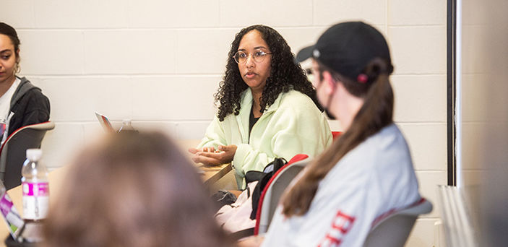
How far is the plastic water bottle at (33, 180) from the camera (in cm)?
398.9
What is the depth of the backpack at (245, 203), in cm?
482.2
